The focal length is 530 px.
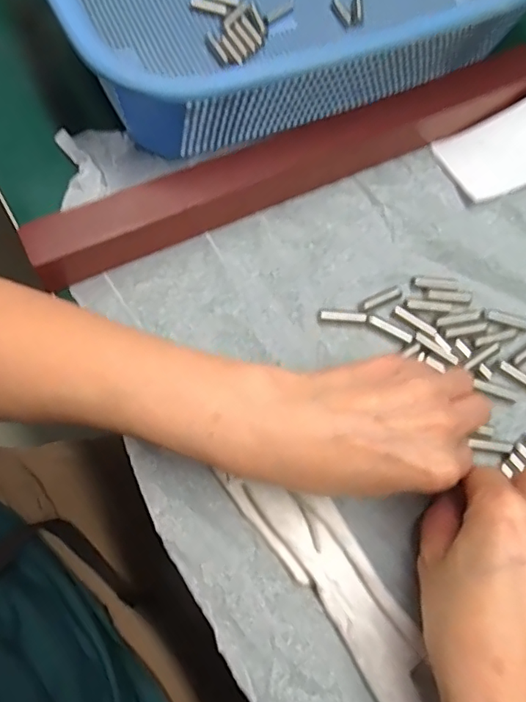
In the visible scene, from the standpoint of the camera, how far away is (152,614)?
0.453 m

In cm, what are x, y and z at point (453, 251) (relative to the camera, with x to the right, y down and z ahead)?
(11.9, -6.5, 35.2)

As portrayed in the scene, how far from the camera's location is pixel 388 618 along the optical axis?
27.5 cm

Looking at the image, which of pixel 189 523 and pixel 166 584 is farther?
pixel 166 584

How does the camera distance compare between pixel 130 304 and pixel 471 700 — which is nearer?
pixel 471 700

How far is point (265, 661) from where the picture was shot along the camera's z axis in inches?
10.13

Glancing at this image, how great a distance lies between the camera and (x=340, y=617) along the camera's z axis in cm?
26.9

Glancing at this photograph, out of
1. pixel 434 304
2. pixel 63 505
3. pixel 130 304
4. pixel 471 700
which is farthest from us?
pixel 63 505

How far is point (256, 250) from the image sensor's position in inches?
13.22

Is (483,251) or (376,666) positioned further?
(483,251)

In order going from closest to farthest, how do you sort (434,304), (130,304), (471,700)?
(471,700) < (130,304) < (434,304)

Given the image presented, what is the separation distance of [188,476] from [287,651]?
0.093m

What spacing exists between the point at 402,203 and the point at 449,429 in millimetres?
176

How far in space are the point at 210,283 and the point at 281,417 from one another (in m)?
0.118

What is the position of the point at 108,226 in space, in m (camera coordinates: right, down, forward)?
(-0.087, -0.070, 0.284)

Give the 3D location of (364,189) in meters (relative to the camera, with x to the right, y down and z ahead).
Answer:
(0.064, -0.108, 0.357)

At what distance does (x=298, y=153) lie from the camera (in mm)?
323

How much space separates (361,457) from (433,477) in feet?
0.105

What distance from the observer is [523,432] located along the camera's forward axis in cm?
32.5

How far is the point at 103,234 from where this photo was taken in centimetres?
28.3

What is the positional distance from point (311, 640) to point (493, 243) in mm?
259

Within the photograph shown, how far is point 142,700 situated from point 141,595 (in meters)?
0.082

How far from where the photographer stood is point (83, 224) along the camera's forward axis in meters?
0.282
